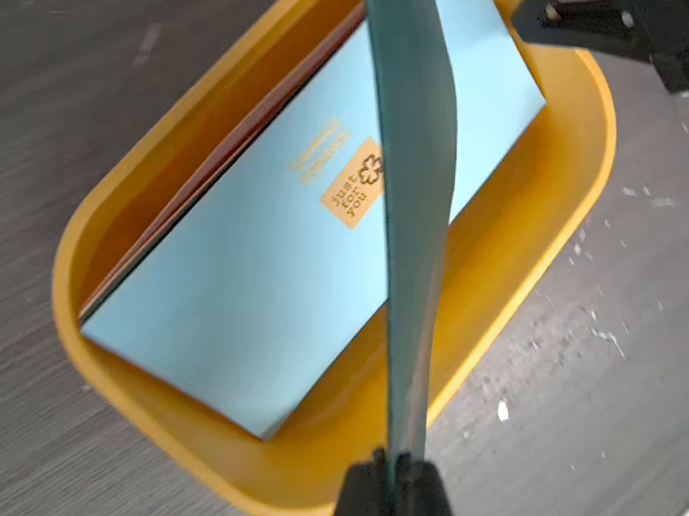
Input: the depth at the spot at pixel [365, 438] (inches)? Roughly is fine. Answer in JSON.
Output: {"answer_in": 11}
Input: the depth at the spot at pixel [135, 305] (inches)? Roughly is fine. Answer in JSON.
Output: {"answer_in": 9}
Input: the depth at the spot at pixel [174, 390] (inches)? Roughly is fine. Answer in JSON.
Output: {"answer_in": 10}
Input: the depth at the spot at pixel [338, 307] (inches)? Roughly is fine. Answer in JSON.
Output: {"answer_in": 10}
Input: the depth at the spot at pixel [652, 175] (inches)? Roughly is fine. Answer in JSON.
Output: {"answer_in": 14}
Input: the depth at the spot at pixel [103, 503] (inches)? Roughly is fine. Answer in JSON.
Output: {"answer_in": 12}
